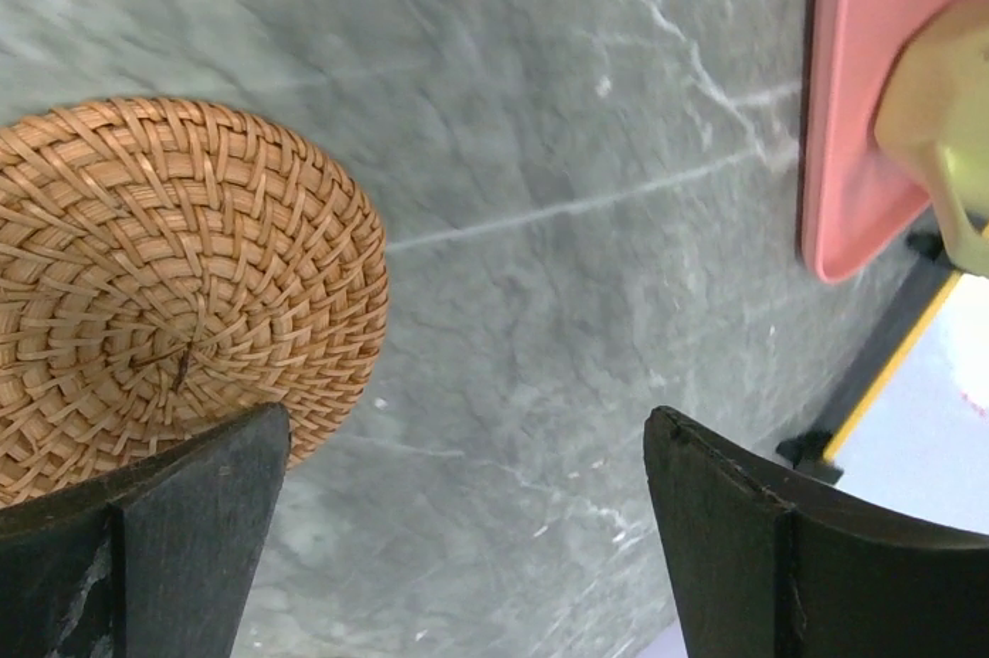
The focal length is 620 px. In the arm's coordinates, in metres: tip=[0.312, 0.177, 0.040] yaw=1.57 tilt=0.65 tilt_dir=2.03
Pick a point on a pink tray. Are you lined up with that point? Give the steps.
Pink tray: pixel (863, 199)
Spot straight below the gripper: (401, 348)
Gap right in the picture ≈ 0.240 m
Gap up in the picture ≈ -0.009 m, ignoring height (the point only appears above the landing spot because of the viewpoint)
Picture right, in the arm's axes = (cos(yaw), sin(yaw)) = (cos(1.57), sin(1.57)) = (0.001, 1.000)
Picture up, in the arm's axes = (-sin(yaw), cos(yaw)) = (-1.000, 0.001)
Move = gap right × picture right + gap up × picture up = 0.240 × (0.001, 1.000) + (-0.009) × (-1.000, 0.001) = (0.009, 0.240) m
New position = tip + move = (0.312, 0.177) + (0.009, 0.240) = (0.321, 0.417) m
Length of the move = √(0.009² + 0.240²) = 0.240 m
Lined up (within 0.02 m)? 0.240 ≥ 0.02, so no
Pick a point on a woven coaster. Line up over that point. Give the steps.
Woven coaster: pixel (132, 284)
Spot straight below the gripper: (401, 348)
Gap right in the picture ≈ -0.057 m
Gap up in the picture ≈ 0.041 m
Picture right, in the arm's axes = (cos(yaw), sin(yaw)) = (cos(1.57), sin(1.57)) = (0.001, 1.000)
Picture up, in the arm's axes = (-sin(yaw), cos(yaw)) = (-1.000, 0.001)
Move = gap right × picture right + gap up × picture up = -0.057 × (0.001, 1.000) + 0.041 × (-1.000, 0.001) = (-0.041, -0.057) m
New position = tip + move = (0.312, 0.177) + (-0.041, -0.057) = (0.271, 0.120) m
Length of the move = √((-0.041)² + (-0.057)²) = 0.070 m
Already lined up (within 0.02 m)? 0.070 ≥ 0.02, so no
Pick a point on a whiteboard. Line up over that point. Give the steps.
Whiteboard: pixel (955, 445)
Spot straight below the gripper: (401, 348)
Gap right in the picture ≈ 0.332 m
Gap up in the picture ≈ -0.168 m
Picture right, in the arm's axes = (cos(yaw), sin(yaw)) = (cos(1.57), sin(1.57)) = (0.001, 1.000)
Picture up, in the arm's axes = (-sin(yaw), cos(yaw)) = (-1.000, 0.001)
Move = gap right × picture right + gap up × picture up = 0.332 × (0.001, 1.000) + (-0.168) × (-1.000, 0.001) = (0.168, 0.332) m
New position = tip + move = (0.312, 0.177) + (0.168, 0.332) = (0.480, 0.509) m
Length of the move = √(0.168² + 0.332²) = 0.372 m
Already lined up (within 0.02 m)? 0.372 ≥ 0.02, so no
